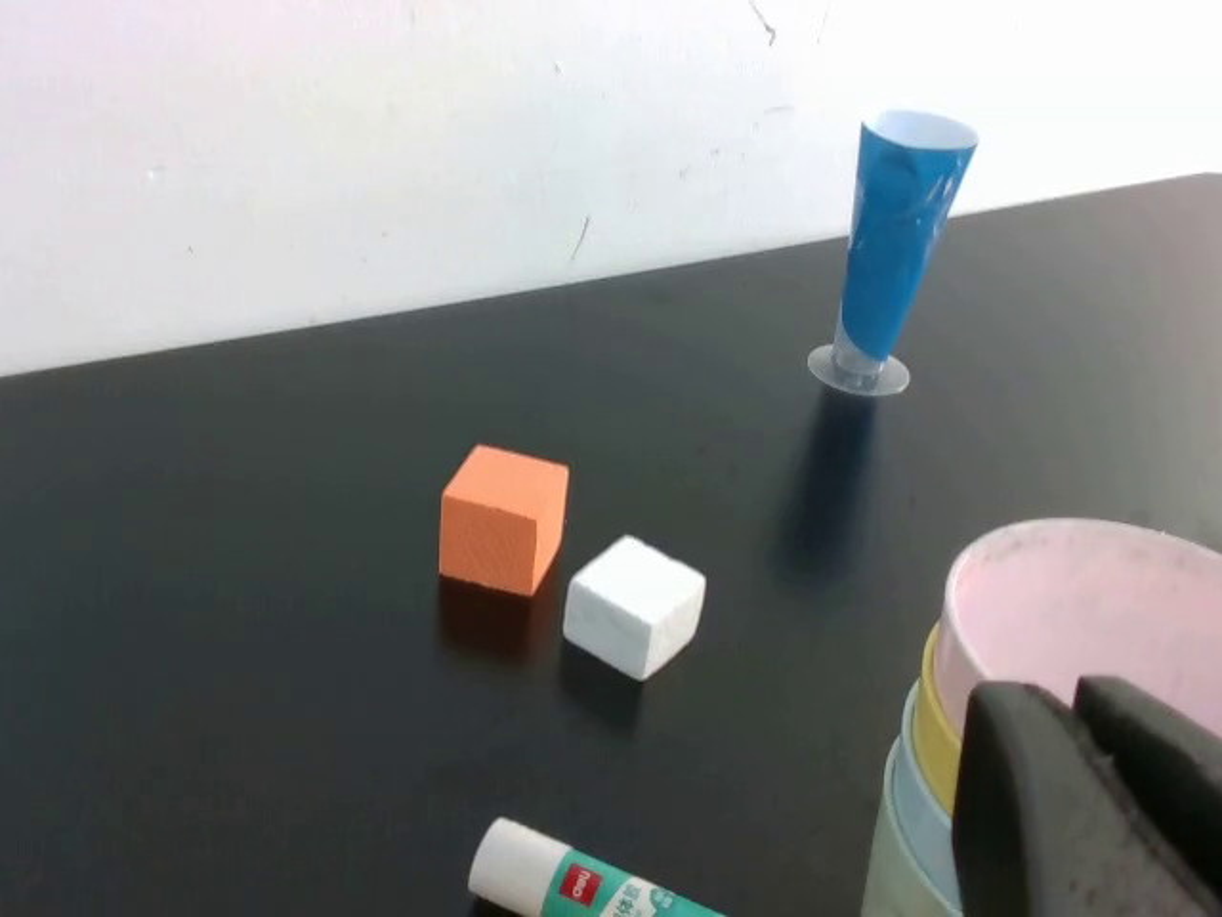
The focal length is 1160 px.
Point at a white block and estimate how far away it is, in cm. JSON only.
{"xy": [634, 600], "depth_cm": 38.1}
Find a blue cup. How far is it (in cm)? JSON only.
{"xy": [913, 153], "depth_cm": 51.1}
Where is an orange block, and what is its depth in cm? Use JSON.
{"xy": [503, 505], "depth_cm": 40.4}
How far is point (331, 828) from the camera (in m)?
0.32
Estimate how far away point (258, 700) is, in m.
0.36
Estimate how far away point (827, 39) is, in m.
0.70
